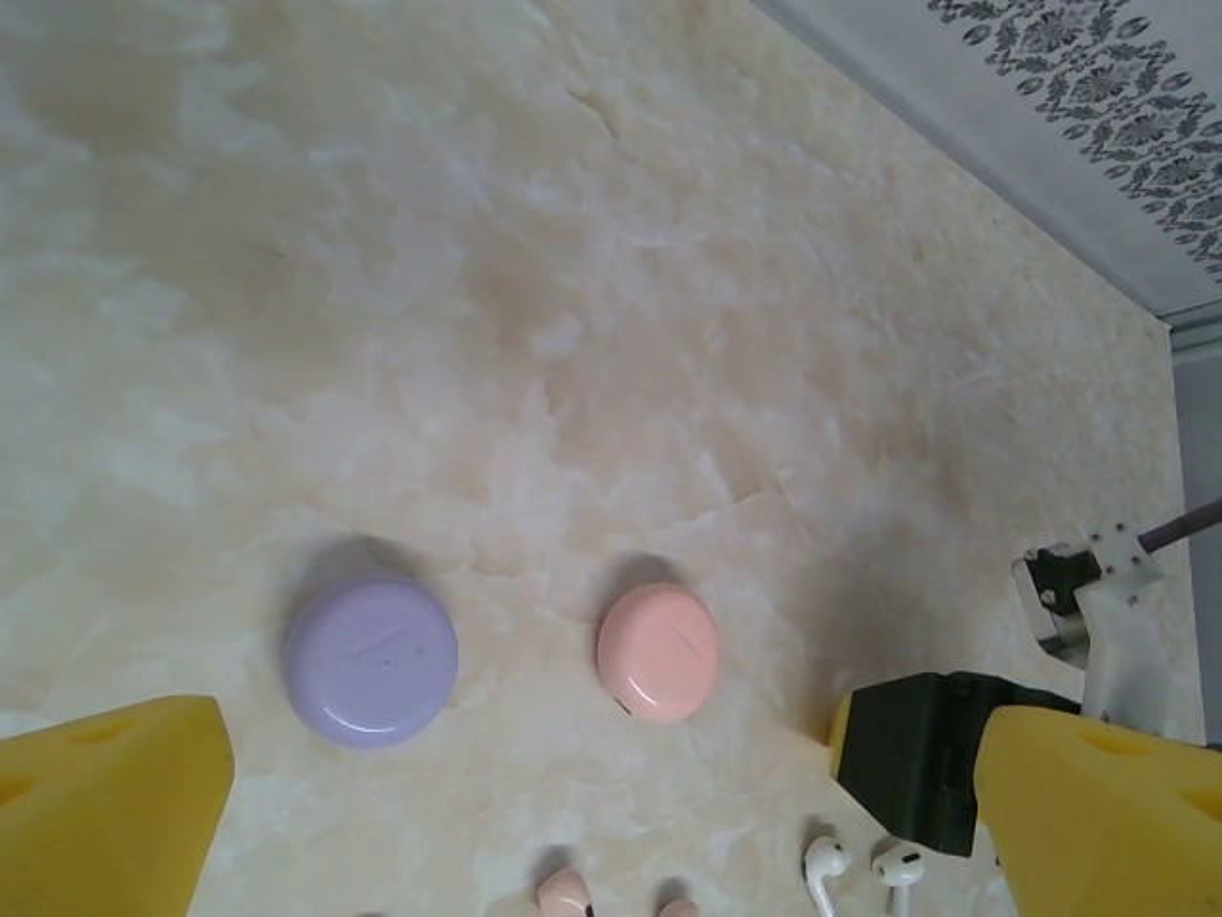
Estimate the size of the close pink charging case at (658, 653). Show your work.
Real size ≈ 4.8 cm
Edges: (658, 583), (658, 721)
Size in the image = 721 - 583 = 138 px
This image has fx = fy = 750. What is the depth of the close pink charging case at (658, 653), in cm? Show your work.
Depth = focal length × real size / size in the image = 750 × 4.8 / 138 = 26.1 cm
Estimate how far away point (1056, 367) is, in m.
0.515
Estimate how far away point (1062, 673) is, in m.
0.457
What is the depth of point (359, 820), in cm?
21.8
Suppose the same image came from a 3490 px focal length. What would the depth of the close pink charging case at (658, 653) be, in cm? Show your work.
Depth = focal length × real size / size in the image = 3490 × 4.8 / 138 = 121.4 cm
